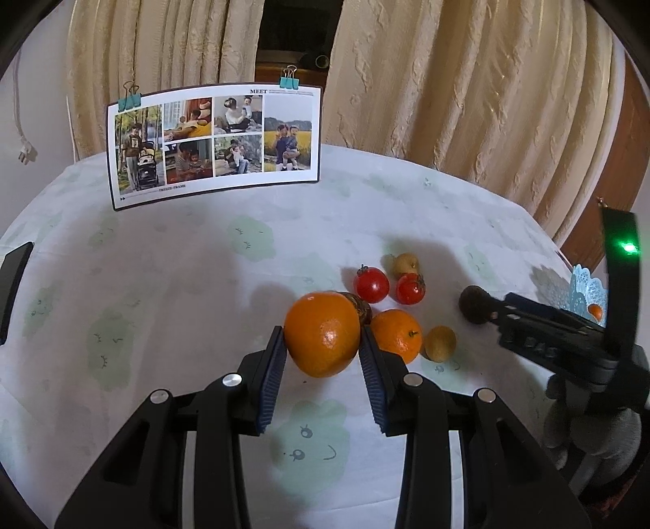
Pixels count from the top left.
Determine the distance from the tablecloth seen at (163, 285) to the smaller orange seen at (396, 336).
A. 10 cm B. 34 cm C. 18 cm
C
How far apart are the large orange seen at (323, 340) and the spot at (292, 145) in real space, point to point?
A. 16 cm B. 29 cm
B
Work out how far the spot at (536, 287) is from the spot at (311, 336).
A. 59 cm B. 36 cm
B
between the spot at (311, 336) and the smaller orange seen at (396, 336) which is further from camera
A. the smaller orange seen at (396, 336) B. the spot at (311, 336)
A
